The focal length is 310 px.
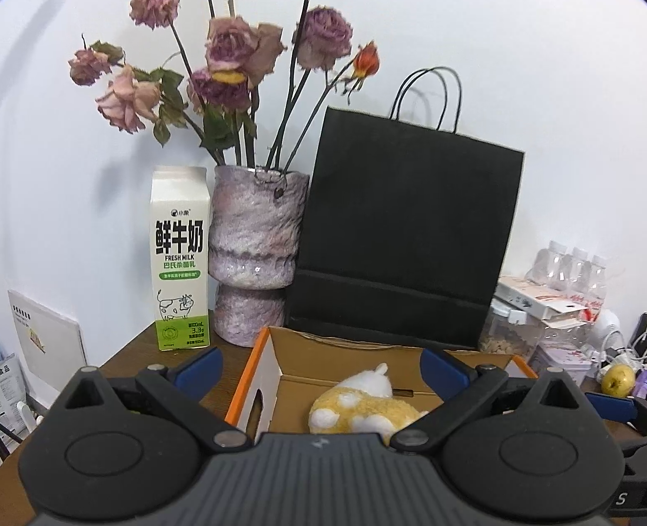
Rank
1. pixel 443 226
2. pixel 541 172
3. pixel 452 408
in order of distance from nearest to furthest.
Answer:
1. pixel 452 408
2. pixel 443 226
3. pixel 541 172

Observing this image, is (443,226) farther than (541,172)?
No

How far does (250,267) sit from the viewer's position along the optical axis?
370mm

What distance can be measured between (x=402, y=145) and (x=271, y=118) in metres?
0.221

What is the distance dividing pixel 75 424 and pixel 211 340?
1.271 feet

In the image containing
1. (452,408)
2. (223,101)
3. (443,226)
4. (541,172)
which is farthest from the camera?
(541,172)

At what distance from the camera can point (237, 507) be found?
38 millimetres

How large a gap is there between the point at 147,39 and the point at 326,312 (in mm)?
608

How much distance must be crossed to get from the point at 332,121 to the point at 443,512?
369 millimetres

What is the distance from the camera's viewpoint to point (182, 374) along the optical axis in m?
0.100

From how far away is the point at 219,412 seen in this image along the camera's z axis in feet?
0.935

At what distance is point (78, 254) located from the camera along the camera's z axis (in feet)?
1.784

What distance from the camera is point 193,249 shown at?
34.9 cm

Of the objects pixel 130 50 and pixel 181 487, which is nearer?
pixel 181 487

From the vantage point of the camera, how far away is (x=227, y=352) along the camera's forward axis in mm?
397

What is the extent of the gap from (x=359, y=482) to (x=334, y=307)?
13.46 inches

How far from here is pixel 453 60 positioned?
38.7 centimetres

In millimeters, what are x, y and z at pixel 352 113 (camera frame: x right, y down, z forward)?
(35, -178, 337)

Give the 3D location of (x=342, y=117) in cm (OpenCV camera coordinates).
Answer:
(2.2, -17.2, 33.8)

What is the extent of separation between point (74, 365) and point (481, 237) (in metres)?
0.990

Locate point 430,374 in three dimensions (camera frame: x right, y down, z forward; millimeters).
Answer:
(48, 49, 126)

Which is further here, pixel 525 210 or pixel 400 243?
pixel 525 210

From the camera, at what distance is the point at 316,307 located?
0.389 m
